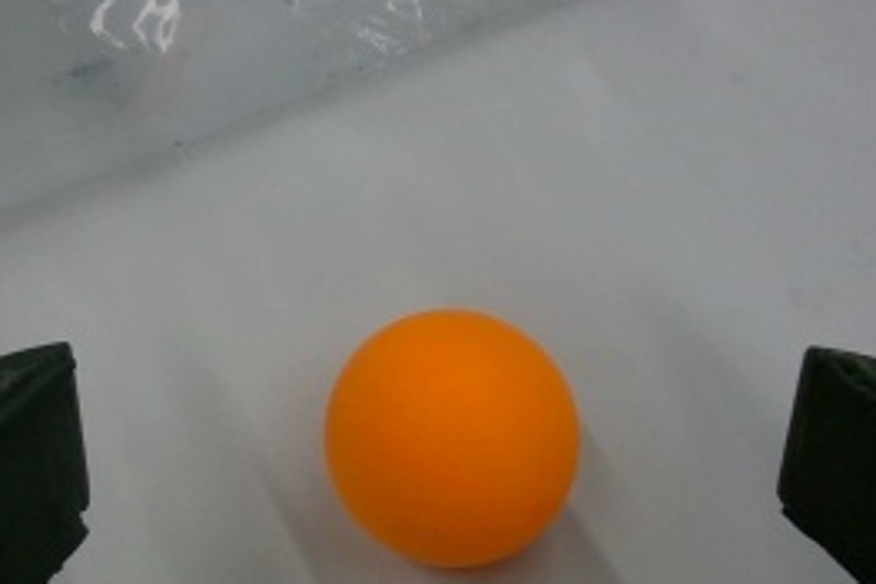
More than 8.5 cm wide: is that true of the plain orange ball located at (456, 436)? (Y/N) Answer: N.
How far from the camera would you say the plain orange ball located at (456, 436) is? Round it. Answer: Close to 0.10 m.
